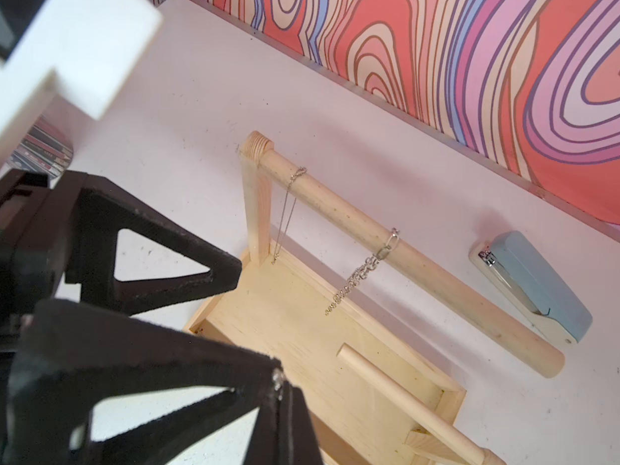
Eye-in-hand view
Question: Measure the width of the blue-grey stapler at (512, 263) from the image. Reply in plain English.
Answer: Maybe 6.5 cm.

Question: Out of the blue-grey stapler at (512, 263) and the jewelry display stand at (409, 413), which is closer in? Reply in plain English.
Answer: The jewelry display stand, by the look of it.

